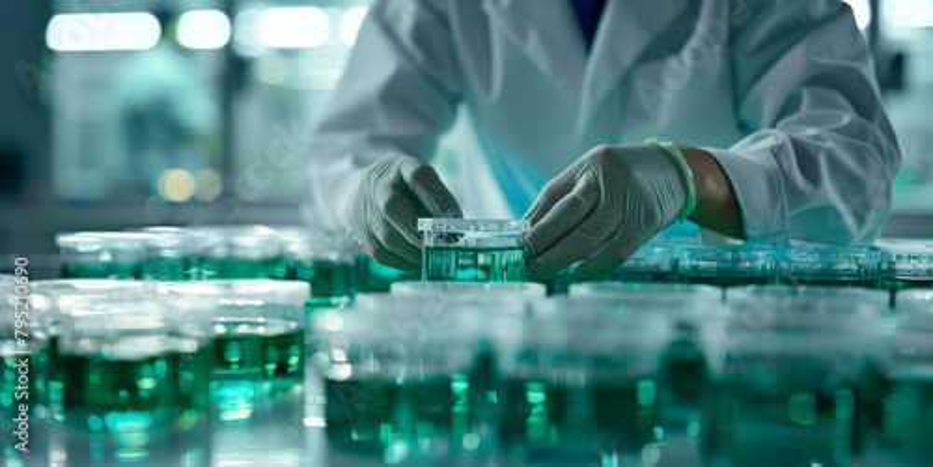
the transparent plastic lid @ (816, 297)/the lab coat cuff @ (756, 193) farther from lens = lab coat cuff
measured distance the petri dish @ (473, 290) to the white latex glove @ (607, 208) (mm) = 302
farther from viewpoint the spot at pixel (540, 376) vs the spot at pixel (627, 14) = spot at pixel (627, 14)
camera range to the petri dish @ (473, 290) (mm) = 739
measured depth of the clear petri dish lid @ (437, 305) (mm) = 678
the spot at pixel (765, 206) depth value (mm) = 1147
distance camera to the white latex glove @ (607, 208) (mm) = 1018
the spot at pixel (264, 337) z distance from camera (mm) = 744
